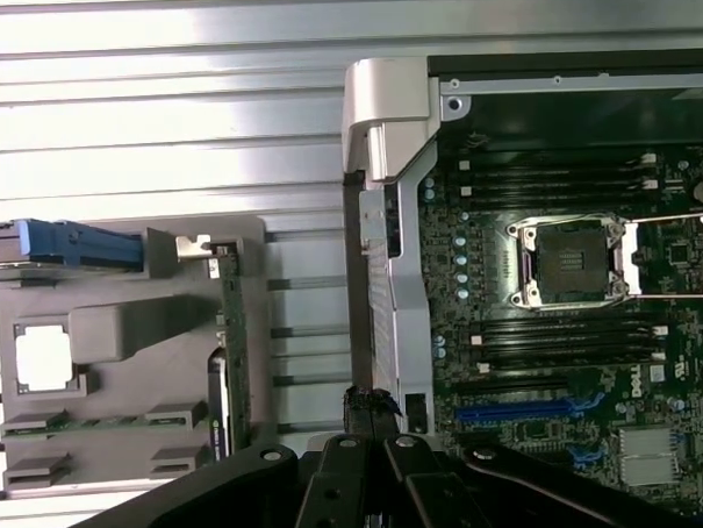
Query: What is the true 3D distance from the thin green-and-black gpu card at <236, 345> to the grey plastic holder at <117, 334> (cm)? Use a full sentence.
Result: The grey plastic holder at <117, 334> lies at a distance from the thin green-and-black gpu card at <236, 345> of about 9.5 centimeters.
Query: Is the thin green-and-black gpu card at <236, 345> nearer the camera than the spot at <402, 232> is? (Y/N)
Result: N.
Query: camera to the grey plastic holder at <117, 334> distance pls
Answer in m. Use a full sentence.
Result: The grey plastic holder at <117, 334> lies at roughly 0.230 meters from the camera.
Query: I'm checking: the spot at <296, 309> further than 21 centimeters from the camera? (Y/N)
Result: Y.
